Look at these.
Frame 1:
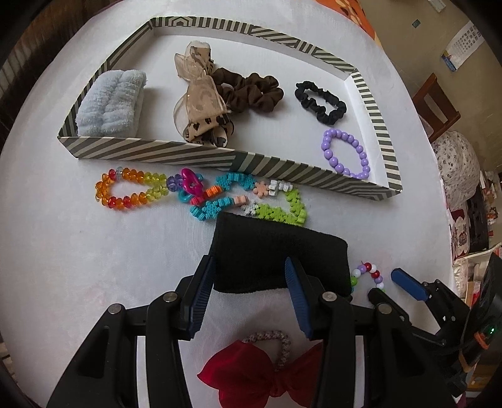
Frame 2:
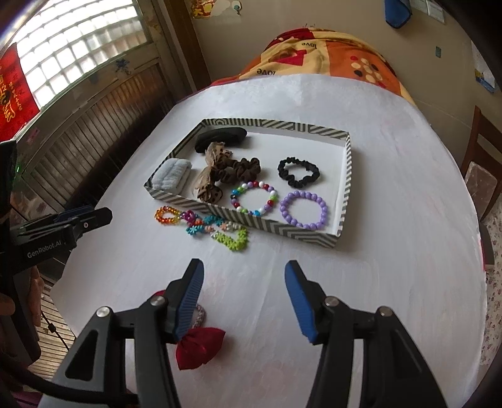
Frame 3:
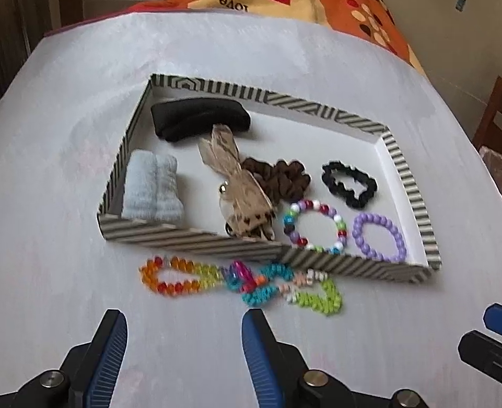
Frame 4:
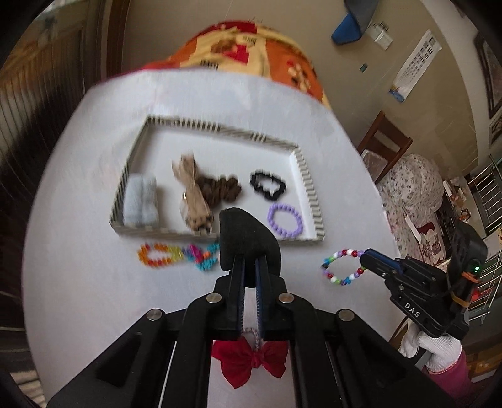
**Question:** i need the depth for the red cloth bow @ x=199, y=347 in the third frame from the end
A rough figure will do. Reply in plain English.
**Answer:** Around 17 centimeters.

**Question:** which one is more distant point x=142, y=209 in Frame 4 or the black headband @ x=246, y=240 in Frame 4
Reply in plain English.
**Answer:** Point x=142, y=209 in Frame 4, it's more distant.

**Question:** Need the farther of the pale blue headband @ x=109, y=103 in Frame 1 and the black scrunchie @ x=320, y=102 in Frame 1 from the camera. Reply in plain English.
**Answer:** The black scrunchie is further.

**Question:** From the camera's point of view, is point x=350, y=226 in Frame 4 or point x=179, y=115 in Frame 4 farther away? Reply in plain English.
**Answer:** Point x=350, y=226 in Frame 4 is the farther one.

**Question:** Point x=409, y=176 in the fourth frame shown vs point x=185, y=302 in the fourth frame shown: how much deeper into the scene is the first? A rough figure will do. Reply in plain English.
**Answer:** Looks like 85 centimeters.

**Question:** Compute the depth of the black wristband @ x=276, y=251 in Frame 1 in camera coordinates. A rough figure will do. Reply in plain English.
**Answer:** Looks like 12 centimeters.

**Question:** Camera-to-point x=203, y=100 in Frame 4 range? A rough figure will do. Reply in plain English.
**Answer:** 37 centimeters from the camera.

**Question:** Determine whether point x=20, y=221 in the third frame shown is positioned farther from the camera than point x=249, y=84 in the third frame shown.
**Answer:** No.

